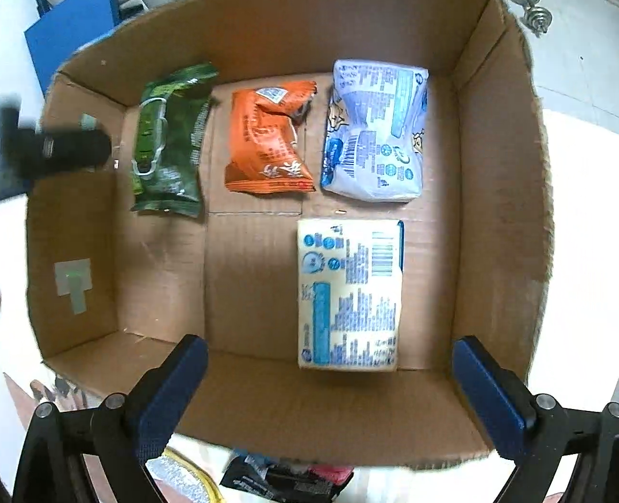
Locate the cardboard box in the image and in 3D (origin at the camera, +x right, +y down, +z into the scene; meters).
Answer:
(498, 167), at (0.101, -0.046, 0.132)

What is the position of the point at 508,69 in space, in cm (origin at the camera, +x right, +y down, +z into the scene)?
(9.8, -9.2, 10.3)

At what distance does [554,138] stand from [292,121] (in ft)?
0.739

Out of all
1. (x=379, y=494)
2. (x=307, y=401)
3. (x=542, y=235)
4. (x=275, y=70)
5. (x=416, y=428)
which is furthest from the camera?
(x=379, y=494)

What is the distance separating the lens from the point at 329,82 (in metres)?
0.202

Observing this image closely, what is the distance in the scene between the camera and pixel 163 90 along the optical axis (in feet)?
0.573

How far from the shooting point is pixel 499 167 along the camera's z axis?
131mm

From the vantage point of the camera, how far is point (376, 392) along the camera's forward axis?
0.573 feet

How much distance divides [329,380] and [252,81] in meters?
0.240

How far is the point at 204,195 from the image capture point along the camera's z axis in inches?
9.03

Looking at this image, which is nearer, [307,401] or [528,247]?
[528,247]

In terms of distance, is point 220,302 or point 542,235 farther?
point 220,302

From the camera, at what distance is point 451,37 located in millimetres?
137

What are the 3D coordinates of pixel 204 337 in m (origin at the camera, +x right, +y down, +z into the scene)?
(-0.090, 0.072, 0.233)

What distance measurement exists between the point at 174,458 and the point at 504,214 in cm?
40.7

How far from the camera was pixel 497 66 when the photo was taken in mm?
113

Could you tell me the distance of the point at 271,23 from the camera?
0.144 m

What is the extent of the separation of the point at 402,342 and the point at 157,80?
0.926 feet
